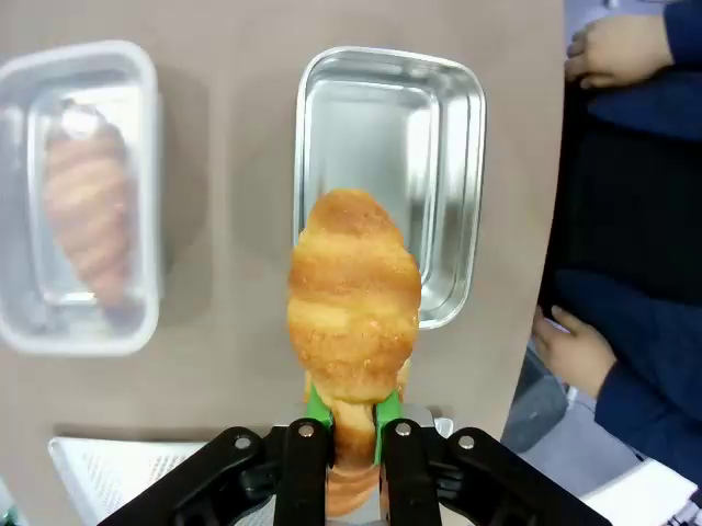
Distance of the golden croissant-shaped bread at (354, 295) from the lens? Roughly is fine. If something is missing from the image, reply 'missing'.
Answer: About 0.11 metres
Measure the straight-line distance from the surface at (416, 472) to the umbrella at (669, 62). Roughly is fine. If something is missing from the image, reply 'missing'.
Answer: missing
